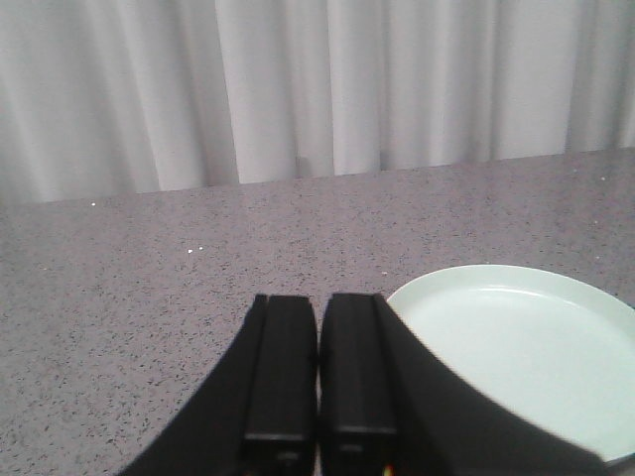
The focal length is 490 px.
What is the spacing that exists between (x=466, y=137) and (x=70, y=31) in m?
0.542

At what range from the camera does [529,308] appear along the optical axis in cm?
37.7

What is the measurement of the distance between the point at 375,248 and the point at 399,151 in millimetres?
258

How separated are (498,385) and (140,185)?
0.571 meters

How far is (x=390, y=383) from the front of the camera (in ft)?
0.277

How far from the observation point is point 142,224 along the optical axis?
1.939 feet

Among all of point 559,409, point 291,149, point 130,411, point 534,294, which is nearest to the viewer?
point 559,409

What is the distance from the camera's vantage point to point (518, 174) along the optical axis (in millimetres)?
633

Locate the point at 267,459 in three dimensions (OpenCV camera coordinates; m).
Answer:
(-0.007, 0.036, 0.072)

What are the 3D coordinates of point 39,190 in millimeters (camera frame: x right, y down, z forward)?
(-391, -35, 687)

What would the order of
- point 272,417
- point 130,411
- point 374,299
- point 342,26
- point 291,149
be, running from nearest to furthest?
point 272,417, point 374,299, point 130,411, point 342,26, point 291,149

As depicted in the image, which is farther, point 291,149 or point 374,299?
point 291,149

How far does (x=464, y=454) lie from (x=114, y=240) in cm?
55.7

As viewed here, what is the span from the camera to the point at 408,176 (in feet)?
2.162

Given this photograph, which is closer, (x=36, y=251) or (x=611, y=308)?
(x=611, y=308)

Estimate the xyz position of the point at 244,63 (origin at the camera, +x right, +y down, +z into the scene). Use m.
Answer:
(-0.092, -0.191, 0.612)

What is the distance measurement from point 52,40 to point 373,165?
1.452ft

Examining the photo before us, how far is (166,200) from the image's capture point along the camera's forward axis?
2.143 feet

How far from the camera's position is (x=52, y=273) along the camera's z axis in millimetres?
502

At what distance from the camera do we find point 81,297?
0.457 m

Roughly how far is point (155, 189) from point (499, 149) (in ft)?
1.643

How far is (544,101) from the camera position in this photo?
2.149ft

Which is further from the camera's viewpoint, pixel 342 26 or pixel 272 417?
pixel 342 26
